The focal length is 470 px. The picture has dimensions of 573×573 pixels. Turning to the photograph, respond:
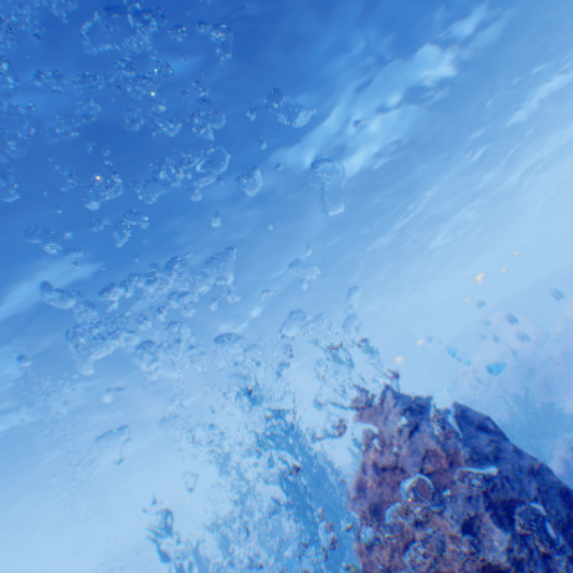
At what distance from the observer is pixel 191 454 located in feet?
191

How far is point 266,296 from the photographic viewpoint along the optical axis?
1010 inches

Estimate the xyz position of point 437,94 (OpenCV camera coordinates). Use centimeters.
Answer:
(571, -734, 1728)

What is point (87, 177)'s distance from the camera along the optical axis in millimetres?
11324

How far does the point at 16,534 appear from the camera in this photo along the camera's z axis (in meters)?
40.6

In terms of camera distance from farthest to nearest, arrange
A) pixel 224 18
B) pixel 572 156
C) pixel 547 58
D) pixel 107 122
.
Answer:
pixel 572 156
pixel 547 58
pixel 107 122
pixel 224 18

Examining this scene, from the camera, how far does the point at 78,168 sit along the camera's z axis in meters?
10.9

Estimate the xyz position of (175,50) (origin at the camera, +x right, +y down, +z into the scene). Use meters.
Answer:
(-2.35, -5.02, 9.62)

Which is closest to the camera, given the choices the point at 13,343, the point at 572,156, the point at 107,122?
the point at 107,122

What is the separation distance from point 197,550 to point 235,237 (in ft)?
36.5

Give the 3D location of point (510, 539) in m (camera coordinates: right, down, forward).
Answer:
(1.86, 2.08, 4.05)

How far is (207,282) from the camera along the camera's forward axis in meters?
20.1

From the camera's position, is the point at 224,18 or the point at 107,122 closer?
the point at 224,18

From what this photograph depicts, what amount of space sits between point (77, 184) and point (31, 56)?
142 inches

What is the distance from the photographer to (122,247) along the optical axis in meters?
14.6

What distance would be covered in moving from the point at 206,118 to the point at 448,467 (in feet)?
33.0

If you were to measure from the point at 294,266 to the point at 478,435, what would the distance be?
19279 millimetres

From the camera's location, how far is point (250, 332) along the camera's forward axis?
97.4ft

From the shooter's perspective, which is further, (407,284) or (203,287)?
(407,284)

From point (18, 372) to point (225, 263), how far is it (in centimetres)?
860

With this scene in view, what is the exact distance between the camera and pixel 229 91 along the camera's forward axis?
11.5 meters

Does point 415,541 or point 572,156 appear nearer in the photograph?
point 415,541

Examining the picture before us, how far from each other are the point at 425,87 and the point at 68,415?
22.3 metres
